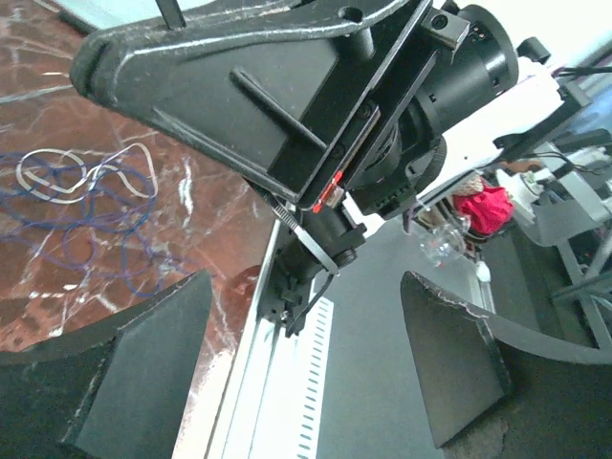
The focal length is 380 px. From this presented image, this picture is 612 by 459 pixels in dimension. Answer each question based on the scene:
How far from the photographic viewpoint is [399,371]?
1.901ft

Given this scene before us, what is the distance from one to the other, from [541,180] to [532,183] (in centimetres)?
3.4

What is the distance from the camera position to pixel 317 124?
0.139 meters

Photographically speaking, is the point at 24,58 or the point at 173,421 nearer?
the point at 173,421

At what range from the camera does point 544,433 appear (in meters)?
0.060

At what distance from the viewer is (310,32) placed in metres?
0.108

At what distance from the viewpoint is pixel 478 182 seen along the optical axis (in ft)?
2.766

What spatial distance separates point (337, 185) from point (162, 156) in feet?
1.468

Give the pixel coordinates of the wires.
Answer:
(81,196)

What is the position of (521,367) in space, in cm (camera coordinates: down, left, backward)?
(2.3, -3.6, -6.2)

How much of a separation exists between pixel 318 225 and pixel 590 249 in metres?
3.870

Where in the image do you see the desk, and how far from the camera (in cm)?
[38, 287], 36.2 cm

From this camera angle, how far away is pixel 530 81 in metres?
0.350

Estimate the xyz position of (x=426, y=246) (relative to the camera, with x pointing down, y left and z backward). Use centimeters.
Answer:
(3.3, -25.5, -80.3)

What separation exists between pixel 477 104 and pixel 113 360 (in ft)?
0.726

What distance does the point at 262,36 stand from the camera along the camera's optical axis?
9.9 centimetres

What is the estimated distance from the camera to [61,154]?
17.53 inches

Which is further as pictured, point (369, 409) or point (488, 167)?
point (369, 409)

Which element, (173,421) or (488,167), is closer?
(173,421)
